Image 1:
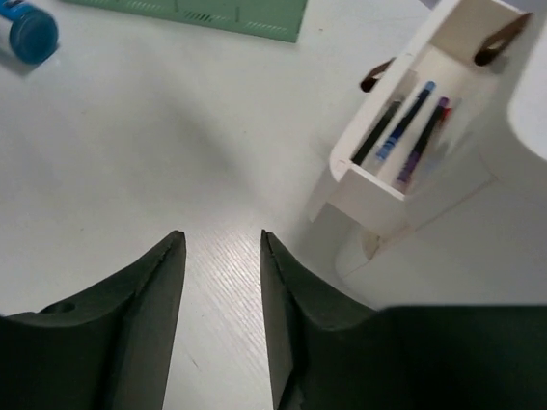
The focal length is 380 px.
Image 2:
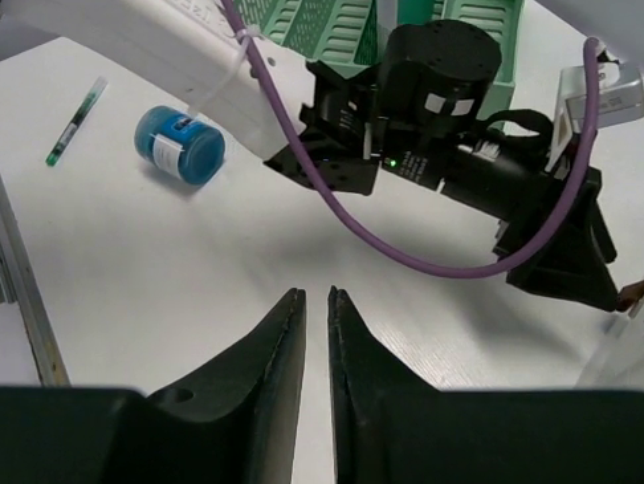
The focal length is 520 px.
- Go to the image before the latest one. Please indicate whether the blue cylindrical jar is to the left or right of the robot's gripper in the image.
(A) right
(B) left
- (B)
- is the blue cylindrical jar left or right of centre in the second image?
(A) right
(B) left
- (B)
